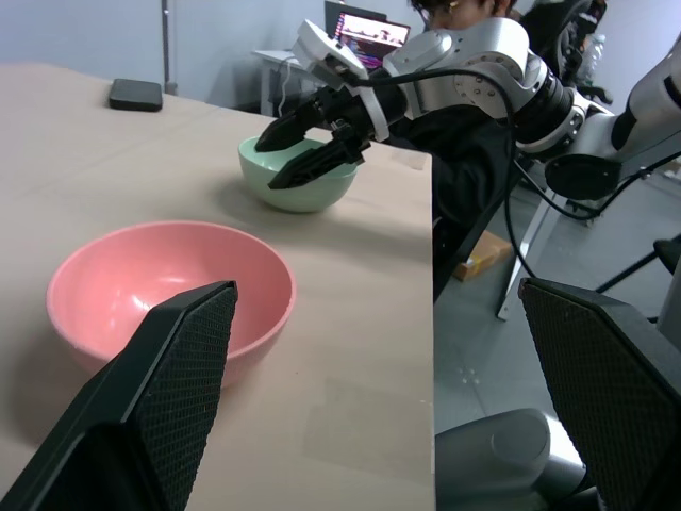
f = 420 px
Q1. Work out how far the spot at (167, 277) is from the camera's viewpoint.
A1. 31.2 centimetres

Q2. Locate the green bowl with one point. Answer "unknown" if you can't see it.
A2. (310, 190)

